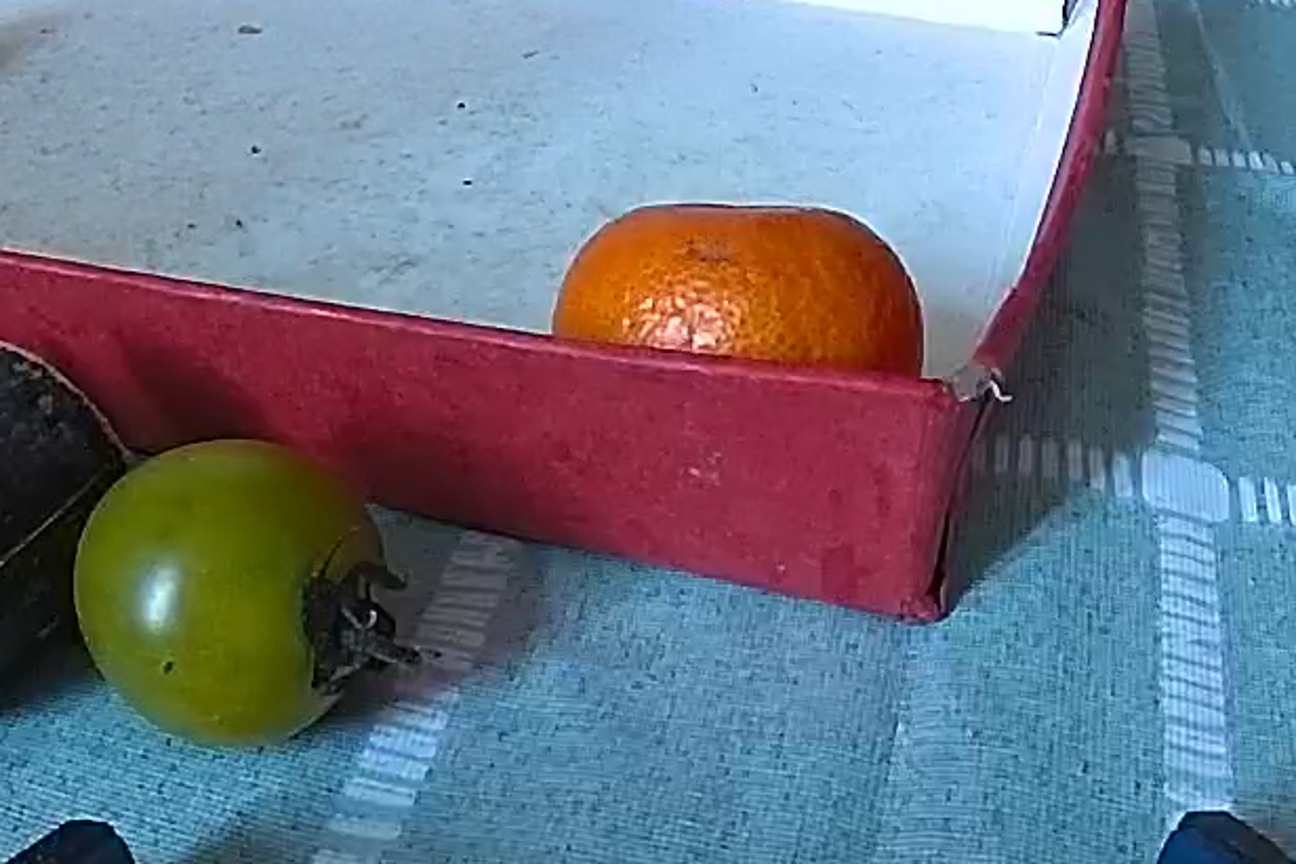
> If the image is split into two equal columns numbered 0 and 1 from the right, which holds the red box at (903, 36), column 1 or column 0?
column 0
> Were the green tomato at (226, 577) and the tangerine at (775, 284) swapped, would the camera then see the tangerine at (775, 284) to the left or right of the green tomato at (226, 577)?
left
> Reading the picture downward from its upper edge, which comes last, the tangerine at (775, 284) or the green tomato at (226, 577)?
the green tomato
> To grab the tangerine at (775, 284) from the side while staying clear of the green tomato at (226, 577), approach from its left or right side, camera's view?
right
